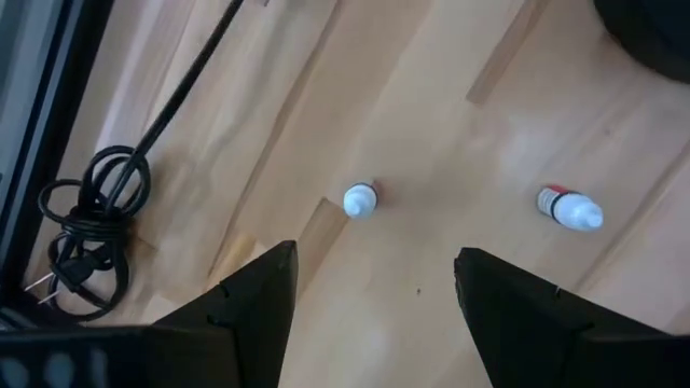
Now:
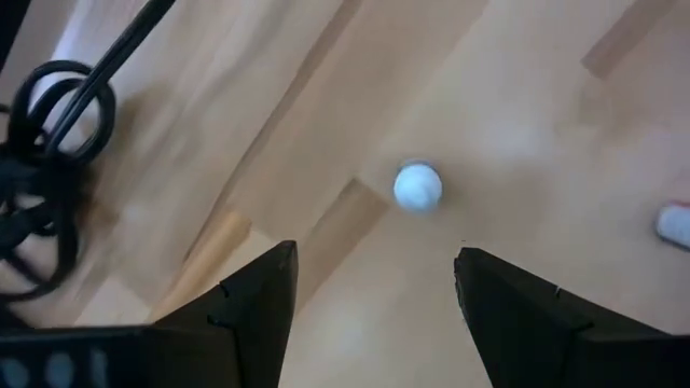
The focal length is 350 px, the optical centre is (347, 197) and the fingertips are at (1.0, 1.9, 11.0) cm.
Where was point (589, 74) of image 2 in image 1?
[473, 106]
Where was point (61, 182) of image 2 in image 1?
[116, 228]
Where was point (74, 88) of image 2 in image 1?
[120, 163]
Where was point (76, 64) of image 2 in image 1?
[121, 147]
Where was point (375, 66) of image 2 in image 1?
[326, 116]
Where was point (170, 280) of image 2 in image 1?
[200, 291]
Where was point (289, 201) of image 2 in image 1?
[280, 219]
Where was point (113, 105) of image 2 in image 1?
[148, 170]
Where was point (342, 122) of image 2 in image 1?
[308, 159]
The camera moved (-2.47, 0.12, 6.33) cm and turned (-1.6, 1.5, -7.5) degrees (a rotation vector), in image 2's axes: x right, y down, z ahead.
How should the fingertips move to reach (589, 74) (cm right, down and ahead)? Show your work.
Match in image 1: (473, 106)
Lens distortion: small
Without the rotation = (473, 106) rotated by (1.6, -1.5, 7.5) degrees = (475, 113)
Disparity in x = 475 - 589 = -114 px
Pixels from centre = 475 - 347 = 128 px
Depth = (focal length * move right - pixels from centre * move ahead) / disparity = (350 * (-2.47) - 128 * 6.33) / (-114) = (-864.5 - 810.24) / (-114) = -1674.74 / (-114) = 14.7 cm
Right of the camera = (x - centre x) * depth / focal length = (589 - 347) * 14.7 / 350 = 10.2 cm
Down from the camera = (y - centre y) * depth / focal length = (74 - 197) * 14.7 / 350 = -5.2 cm
From the fingertips = (right, down, depth) - fingertips = (10.2, -5.2, 14.7) - (1.0, 1.9, 11.0) = (9.2, -7.1, 3.7) cm
Would closing now pinch that exact spot? no
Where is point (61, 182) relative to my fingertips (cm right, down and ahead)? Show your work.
Match in image 1: (116, 228)
Lens distortion: small
Without the rotation = (116, 228) rotated by (1.6, -1.5, 7.5) degrees = (101, 187)
Disparity in x = 101 - 61 = 40 px
Pixels from centre = 101 - 347 = -246 px
Depth = (focal length * move right - pixels from centre * move ahead) / disparity = (350 * (-2.47) - (-246) * 6.33) / 40 = (-864.5 - (-1557.18)) / 40 = 692.68 / 40 = 17.3 cm
Right of the camera ≈ -14.3 cm
Down from the camera ≈ -0.7 cm
From the fingertips = (right, down, depth) - fingertips = (-14.3, -0.7, 17.3) - (1.0, 1.9, 11.0) = (-15.3, -2.6, 6.3) cm
Would closing now pinch that exact spot? no
